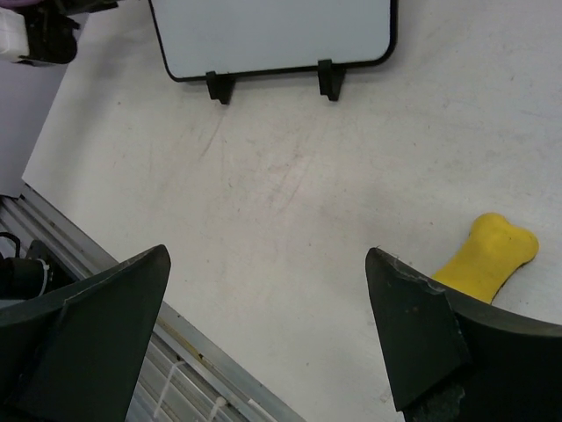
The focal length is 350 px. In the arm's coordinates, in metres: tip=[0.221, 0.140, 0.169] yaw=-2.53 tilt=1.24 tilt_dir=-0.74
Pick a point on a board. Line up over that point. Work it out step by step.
Board: at (272, 35)
Going straight down, the gripper lands at: (376, 284)
Offset right in the image ≈ -0.069 m
Offset up in the image ≈ 0.239 m
Image right, in the arm's axes = (cos(yaw), sin(yaw)) = (cos(-2.53), sin(-2.53)) = (-0.819, -0.574)
Image up, in the arm's axes = (-sin(yaw), cos(yaw)) = (0.574, -0.819)
Move = offset right · image right + offset up · image up = -0.069 · (-0.819, -0.574) + 0.239 · (0.574, -0.819) = (0.194, -0.156) m
New position = tip + move = (0.221, 0.140) + (0.194, -0.156) = (0.415, -0.016) m
Length of the move = √(0.194² + (-0.156)²) = 0.249 m
Already lined up (within 0.02 m)? 0.249 ≥ 0.02, so no
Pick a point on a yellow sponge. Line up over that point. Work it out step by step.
Yellow sponge: at (488, 255)
Going straight down, the gripper lands at: (376, 284)
Offset right in the image ≈ 0.082 m
Offset up in the image ≈ 0.014 m
Image right, in the arm's axes = (cos(yaw), sin(yaw)) = (cos(-2.53), sin(-2.53)) = (-0.819, -0.574)
Image up, in the arm's axes = (-sin(yaw), cos(yaw)) = (0.574, -0.819)
Move = offset right · image right + offset up · image up = 0.082 · (-0.819, -0.574) + 0.014 · (0.574, -0.819) = (-0.059, -0.059) m
New position = tip + move = (0.221, 0.140) + (-0.059, -0.059) = (0.162, 0.081) m
Length of the move = √((-0.059)² + (-0.059)²) = 0.083 m
Already lined up (within 0.02 m)? 0.083 ≥ 0.02, so no
